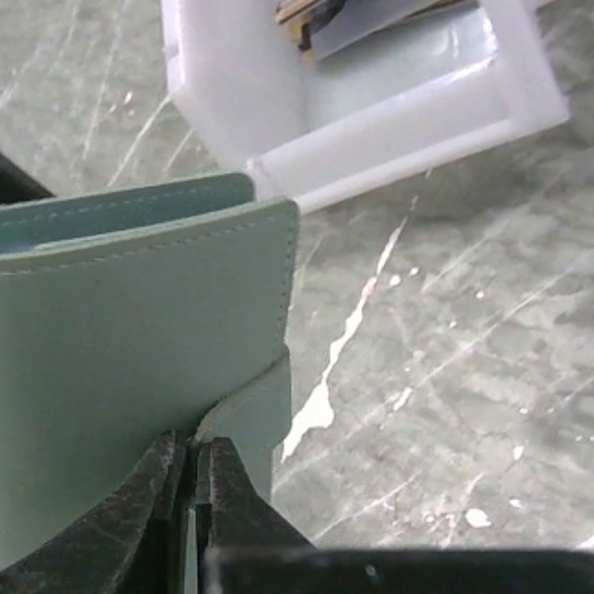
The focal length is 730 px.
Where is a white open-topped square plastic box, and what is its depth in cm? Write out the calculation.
Position in the image: (452, 85)
Opposite edges: (166, 66), (548, 66)
Size in pixels = 548 - 166 = 382 px
True size ≈ 13.0 cm
Distance = focal length × true size / size in pixels = 730 × 13.0 / 382 = 24.8 cm
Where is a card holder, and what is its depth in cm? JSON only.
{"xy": [98, 321], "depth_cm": 12.5}
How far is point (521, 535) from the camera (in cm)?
25.3
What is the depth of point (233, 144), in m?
0.275
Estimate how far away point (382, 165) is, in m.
0.258
